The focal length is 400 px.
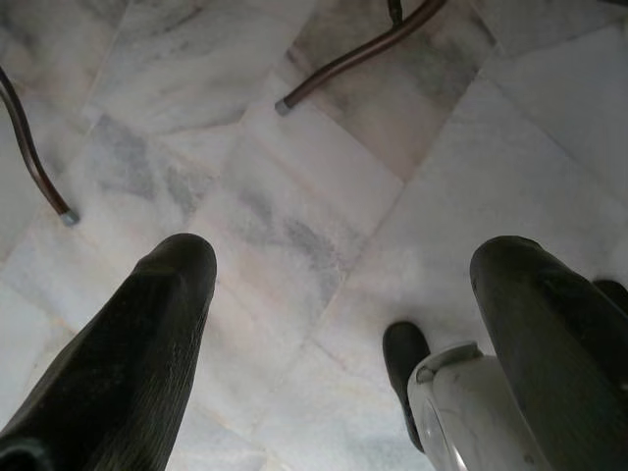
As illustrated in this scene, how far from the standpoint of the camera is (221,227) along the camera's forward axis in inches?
25.40

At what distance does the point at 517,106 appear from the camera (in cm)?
62.2

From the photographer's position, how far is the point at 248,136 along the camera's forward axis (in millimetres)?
659

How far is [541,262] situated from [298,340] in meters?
0.555

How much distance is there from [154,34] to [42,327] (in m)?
0.542

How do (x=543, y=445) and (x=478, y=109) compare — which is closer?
(x=543, y=445)

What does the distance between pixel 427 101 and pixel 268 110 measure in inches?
10.19

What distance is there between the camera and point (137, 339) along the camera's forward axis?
0.061 metres

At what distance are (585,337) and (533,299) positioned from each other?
0.041 feet

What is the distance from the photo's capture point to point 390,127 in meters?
0.636

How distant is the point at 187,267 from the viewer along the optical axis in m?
0.082

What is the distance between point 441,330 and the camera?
23.25 inches

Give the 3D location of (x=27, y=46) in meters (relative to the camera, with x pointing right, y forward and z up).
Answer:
(-0.555, 0.762, 0.365)

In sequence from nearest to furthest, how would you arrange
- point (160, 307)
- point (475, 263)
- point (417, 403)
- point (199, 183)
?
point (160, 307) < point (475, 263) < point (417, 403) < point (199, 183)

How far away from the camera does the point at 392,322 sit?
59.9cm

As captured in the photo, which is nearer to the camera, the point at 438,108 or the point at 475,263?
the point at 475,263

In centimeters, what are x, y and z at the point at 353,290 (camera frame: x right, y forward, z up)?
(5.6, 61.0, -8.3)

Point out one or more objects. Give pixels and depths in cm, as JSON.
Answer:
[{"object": "pale floor", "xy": [294, 147], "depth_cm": 64.8}]
